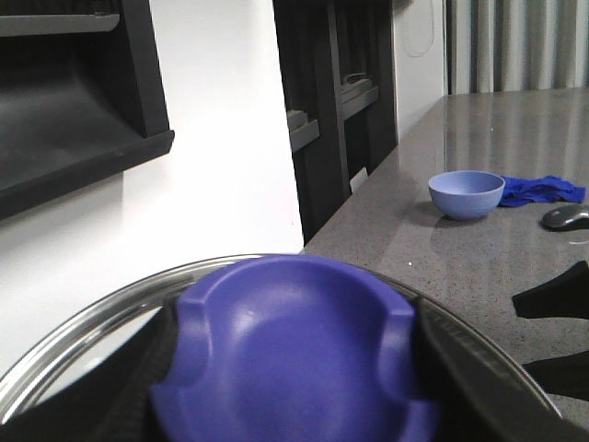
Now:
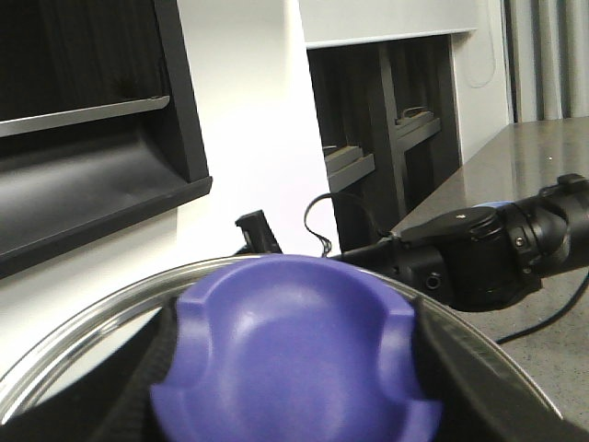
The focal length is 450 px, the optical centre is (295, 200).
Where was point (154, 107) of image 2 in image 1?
[97, 28]
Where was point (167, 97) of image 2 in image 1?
[117, 16]
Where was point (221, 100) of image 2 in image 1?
[176, 36]
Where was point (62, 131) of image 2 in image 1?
out of view
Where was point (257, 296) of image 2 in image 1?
moved
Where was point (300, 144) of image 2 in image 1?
[263, 99]
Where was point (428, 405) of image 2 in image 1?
on the gripper
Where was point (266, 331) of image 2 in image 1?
moved
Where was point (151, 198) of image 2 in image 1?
[94, 156]
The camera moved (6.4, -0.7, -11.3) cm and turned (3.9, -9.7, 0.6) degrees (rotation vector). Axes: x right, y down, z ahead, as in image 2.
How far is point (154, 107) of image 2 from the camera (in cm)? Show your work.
In image 1: (97, 28)
Lens distortion: small
With the camera's turn undone = (97, 28) rotated by (-3.9, 9.7, -0.6) degrees = (184, 72)
Shift in y = 72 − 107 = -35 px
Pixels from centre = 72 − 200 = -128 px
Depth = (focal length × move down − pixels from centre × move ahead) ÷ shift = (450 × (-0.7) − (-128) × (-11.3)) ÷ (-35) = (-315 − 1446.4) ÷ (-35) = -1761.4 ÷ (-35) = 50.3 cm
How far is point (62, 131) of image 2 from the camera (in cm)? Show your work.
In image 1: out of view, so can't triangulate
Depth by eye ≈ 48.0 cm
